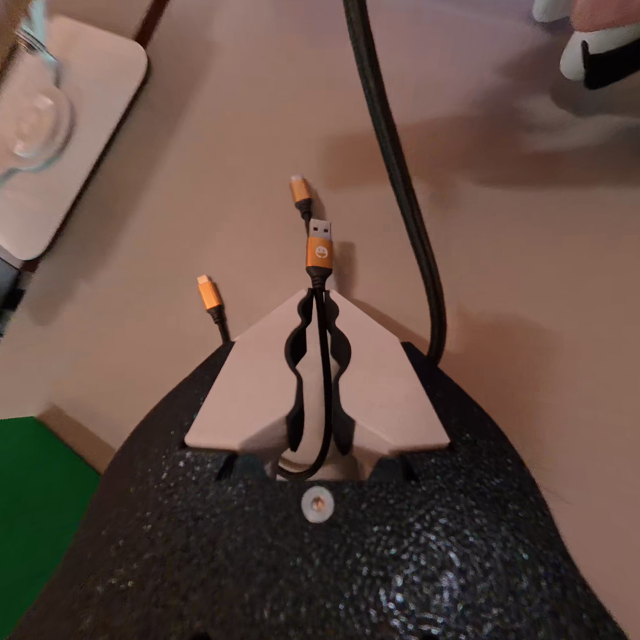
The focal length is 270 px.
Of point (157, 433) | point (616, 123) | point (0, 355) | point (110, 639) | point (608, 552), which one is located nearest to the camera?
point (110, 639)

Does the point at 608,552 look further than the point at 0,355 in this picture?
No

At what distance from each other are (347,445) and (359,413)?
1.2 cm

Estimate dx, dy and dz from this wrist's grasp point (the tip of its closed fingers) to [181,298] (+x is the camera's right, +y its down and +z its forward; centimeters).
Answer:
(-10.8, -0.2, 5.7)

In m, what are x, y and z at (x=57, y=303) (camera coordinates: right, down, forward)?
(-0.233, -0.015, 0.238)

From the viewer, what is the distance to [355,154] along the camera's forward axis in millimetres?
190

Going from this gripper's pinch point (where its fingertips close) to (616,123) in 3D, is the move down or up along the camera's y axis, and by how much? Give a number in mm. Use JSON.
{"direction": "up", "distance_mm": 99}

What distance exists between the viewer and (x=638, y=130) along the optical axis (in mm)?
152

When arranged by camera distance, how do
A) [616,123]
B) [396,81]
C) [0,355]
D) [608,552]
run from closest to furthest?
1. [608,552]
2. [616,123]
3. [396,81]
4. [0,355]

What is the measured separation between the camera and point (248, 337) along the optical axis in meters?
0.098

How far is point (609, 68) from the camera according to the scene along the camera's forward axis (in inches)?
5.16

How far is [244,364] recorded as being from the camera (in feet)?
0.285

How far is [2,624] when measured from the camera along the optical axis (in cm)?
10.8

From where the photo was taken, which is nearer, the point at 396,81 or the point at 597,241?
the point at 597,241

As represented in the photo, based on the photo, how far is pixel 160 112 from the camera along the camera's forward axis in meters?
0.236

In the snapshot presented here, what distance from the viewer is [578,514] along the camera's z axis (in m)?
0.138

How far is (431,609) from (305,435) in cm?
14.3

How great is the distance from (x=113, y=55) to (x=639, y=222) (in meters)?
0.429

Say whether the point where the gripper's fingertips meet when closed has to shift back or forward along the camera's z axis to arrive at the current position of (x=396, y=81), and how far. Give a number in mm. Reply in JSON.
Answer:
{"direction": "forward", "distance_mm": 37}

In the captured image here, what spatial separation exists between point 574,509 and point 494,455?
5.34 inches

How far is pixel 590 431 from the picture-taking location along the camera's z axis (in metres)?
0.141

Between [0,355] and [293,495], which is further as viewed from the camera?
[0,355]

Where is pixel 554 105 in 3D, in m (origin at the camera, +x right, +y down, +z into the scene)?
(0.143, -0.131, 0.164)

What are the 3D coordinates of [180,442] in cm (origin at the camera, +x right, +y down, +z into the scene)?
(-3.3, 2.9, 6.4)

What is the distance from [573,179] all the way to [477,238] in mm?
61

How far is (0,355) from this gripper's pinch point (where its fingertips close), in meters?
0.310

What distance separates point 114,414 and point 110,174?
209 mm
